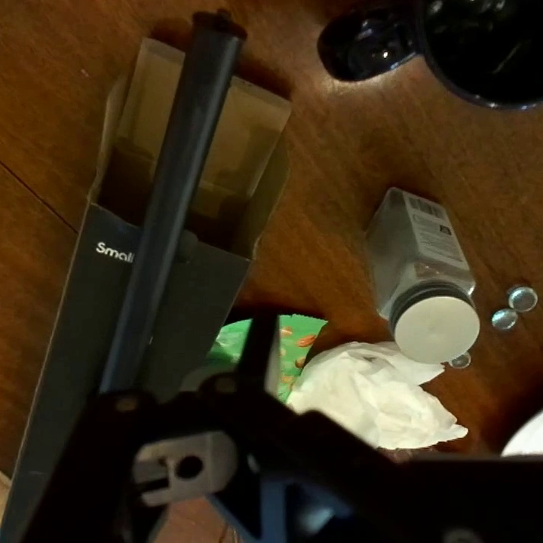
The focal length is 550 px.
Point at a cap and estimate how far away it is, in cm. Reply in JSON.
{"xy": [436, 330], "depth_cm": 27.2}
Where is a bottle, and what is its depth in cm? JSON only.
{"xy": [417, 246], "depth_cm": 28.9}
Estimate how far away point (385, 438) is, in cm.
42.9
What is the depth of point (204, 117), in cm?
21.7
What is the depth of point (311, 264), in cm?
37.7
